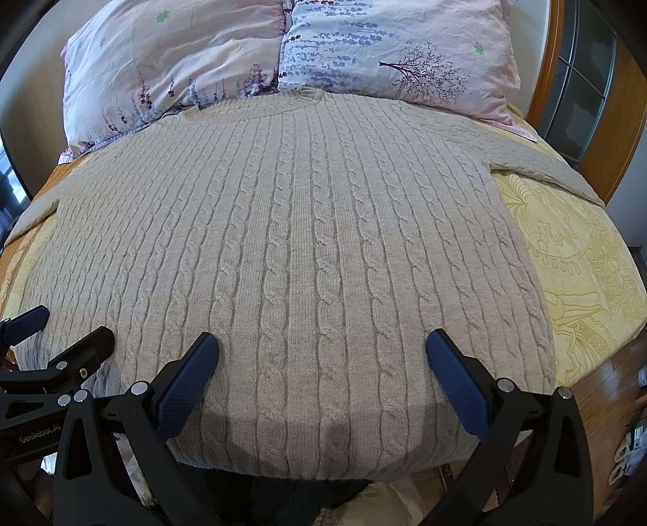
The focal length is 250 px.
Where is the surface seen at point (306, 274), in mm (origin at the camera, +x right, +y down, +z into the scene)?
(-8, 5, 121)

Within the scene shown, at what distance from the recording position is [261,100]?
299 mm

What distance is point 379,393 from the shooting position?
9.0 centimetres

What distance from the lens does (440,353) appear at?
0.295 feet

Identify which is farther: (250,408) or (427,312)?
(427,312)

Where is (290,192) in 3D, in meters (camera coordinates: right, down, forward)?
(-0.020, -0.046, 0.155)

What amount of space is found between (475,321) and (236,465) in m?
0.129

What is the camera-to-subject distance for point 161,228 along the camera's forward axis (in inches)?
5.47

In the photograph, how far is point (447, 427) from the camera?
0.264 ft

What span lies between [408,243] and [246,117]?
25.4 centimetres

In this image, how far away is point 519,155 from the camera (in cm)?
22.7

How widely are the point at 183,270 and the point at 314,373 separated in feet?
0.285

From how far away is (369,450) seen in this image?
7.8 centimetres

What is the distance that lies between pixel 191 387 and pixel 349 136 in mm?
222

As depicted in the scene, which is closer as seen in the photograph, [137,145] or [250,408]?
[250,408]

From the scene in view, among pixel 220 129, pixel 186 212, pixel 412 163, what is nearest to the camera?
pixel 186 212

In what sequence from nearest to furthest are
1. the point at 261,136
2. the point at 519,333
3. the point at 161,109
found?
the point at 519,333
the point at 261,136
the point at 161,109

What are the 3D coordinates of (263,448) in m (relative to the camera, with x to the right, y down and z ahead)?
(-0.024, 0.074, 0.077)

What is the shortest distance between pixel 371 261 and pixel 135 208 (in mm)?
179

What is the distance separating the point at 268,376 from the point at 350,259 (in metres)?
0.069

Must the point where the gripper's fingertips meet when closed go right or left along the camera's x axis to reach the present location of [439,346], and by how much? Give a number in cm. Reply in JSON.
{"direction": "right", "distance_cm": 4.7}

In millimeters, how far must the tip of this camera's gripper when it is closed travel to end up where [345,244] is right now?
48

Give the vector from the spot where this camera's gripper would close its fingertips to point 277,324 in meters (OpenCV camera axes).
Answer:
(-0.021, -0.010, -0.023)

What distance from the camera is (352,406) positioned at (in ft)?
0.288

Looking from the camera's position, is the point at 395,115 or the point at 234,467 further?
the point at 395,115

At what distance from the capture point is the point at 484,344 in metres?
0.098

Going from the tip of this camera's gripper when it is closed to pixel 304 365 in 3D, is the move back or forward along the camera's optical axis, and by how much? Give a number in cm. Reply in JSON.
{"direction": "back", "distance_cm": 3.2}
